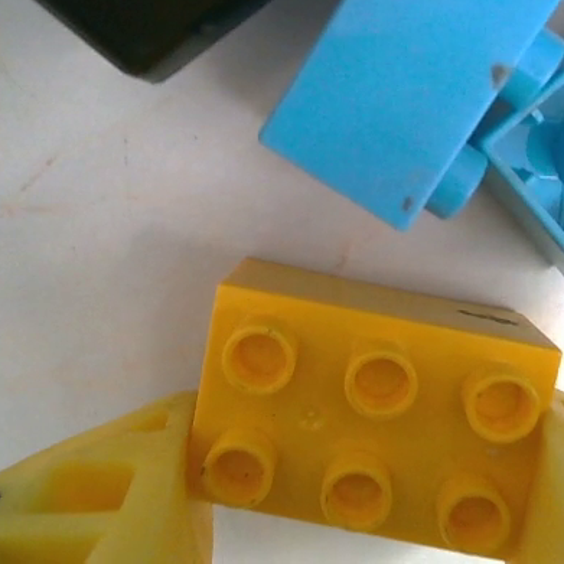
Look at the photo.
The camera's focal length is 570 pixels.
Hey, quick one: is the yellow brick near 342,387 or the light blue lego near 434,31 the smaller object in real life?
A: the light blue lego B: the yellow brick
A
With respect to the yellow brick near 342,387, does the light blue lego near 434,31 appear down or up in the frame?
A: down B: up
B
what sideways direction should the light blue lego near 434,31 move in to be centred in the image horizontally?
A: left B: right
A
